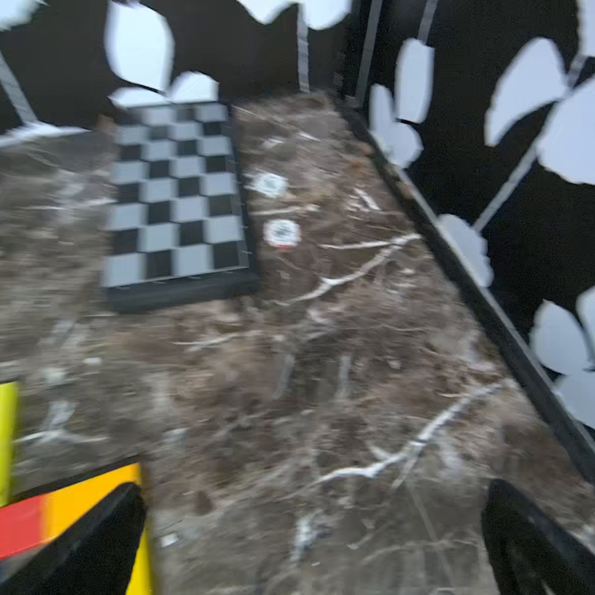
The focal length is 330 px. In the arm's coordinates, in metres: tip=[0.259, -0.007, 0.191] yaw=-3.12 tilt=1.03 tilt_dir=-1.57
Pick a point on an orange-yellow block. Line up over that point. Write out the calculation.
Orange-yellow block: at (83, 497)
Going straight down, the gripper lands at: (298, 516)
Offset right in the picture: about -0.154 m
Offset up in the picture: about 0.007 m
Picture right, in the arm's axes = (cos(yaw), sin(yaw)) = (cos(-3.12), sin(-3.12)) = (-1.000, -0.022)
Picture up, in the arm's axes = (-sin(yaw), cos(yaw)) = (0.022, -1.000)
Move = offset right * picture right + offset up * picture up = -0.154 * (-1.000, -0.022) + 0.007 * (0.022, -1.000) = (0.154, -0.004) m
Goal = tip + move = (0.259, -0.007) + (0.154, -0.004) = (0.413, -0.011) m
Distance to move = sqrt(0.154^2 + (-0.004)^2) = 0.154 m
Lined up before moving (within 0.02 m)? 0.154 >= 0.02, so no
